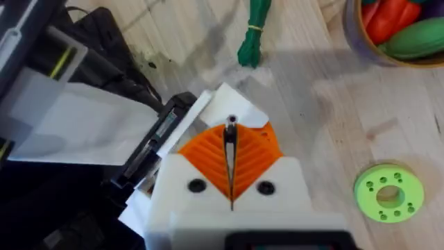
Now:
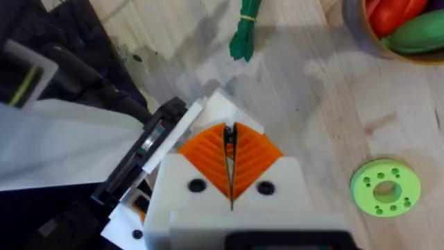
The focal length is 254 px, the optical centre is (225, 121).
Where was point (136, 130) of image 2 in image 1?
[151, 118]
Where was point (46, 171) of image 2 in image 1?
[75, 147]
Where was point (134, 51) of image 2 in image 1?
[149, 58]
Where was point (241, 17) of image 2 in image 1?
[249, 27]
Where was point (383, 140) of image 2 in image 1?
[385, 145]
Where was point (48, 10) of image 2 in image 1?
[74, 21]
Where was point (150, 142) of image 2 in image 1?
[163, 129]
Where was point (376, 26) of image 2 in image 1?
[373, 34]
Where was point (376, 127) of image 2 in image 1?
[377, 132]
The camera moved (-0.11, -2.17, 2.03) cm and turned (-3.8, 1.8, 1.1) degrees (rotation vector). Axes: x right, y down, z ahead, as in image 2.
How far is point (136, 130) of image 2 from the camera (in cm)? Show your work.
In image 1: (151, 118)
Lens distortion: small
Without the rotation = (151, 118) rotated by (3.8, -1.8, -1.1) degrees = (142, 103)
Shift in y = 103 - 130 = -27 px
Pixels from centre = 103 - 121 = -18 px
Depth = (focal length * move down - pixels from centre * move ahead) / shift = (254 * (-2.17) - (-18) * 2.03) / (-27) = (-551.18 - (-36.54)) / (-27) = -514.64 / (-27) = 19.1 cm
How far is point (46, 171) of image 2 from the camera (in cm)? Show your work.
In image 1: (75, 147)
Lens distortion: small
Without the rotation = (75, 147) rotated by (3.8, -1.8, -1.1) degrees = (65, 133)
Shift in y = 133 - 171 = -38 px
Pixels from centre = 133 - 121 = 12 px
Depth = (focal length * move down - pixels from centre * move ahead) / shift = (254 * (-2.17) - 12 * 2.03) / (-38) = (-551.18 - 24.36) / (-38) = -575.54 / (-38) = 15.1 cm
